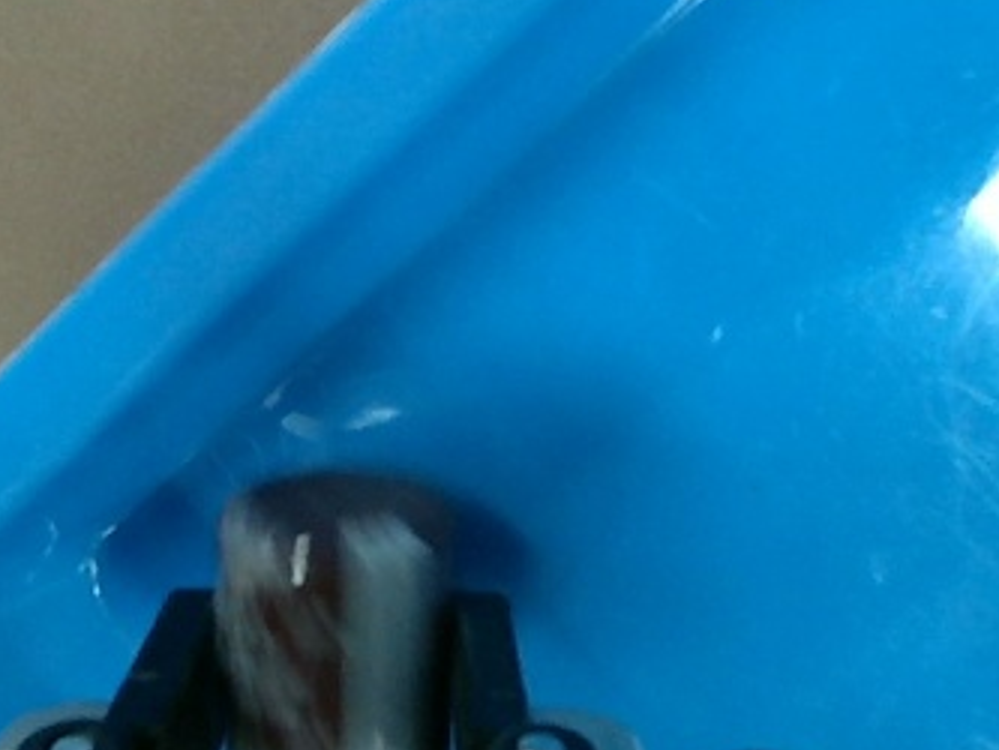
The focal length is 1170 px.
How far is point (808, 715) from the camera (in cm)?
16.1
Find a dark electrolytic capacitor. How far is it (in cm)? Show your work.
Position in the image: (331, 622)
Endpoints: (232, 686), (433, 692)
Span in the image = √((433 − 232)² + (692 − 686)²) = 201 px
Real span ≈ 2.3 cm
Depth = focal length × real span ÷ span in the image = 1170 × 2.3 ÷ 201 = 13.4 cm
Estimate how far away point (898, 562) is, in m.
0.155
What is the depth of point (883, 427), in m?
0.152
